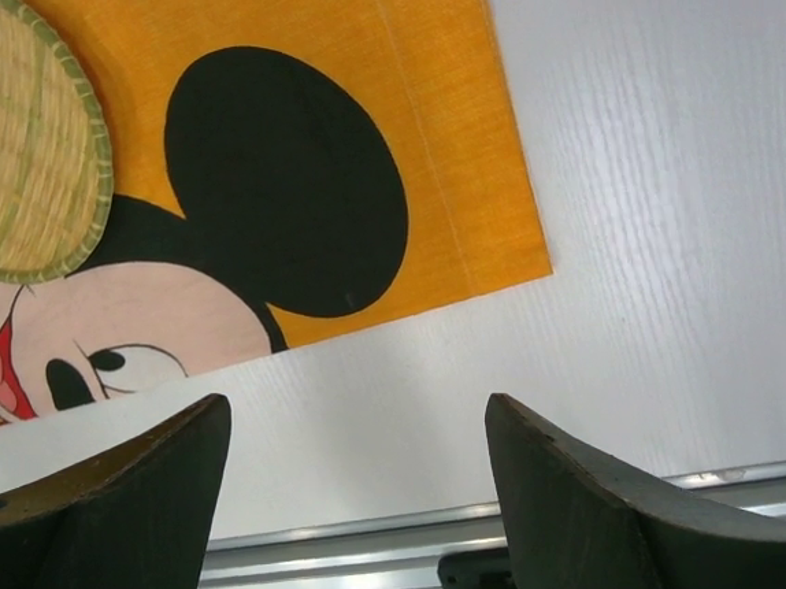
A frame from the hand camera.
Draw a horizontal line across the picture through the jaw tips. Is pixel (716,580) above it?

No.

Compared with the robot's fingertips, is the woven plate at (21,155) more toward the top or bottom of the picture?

Top.

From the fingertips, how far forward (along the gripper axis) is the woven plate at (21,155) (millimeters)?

~220 mm.

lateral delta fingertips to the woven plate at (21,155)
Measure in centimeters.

22 cm left.

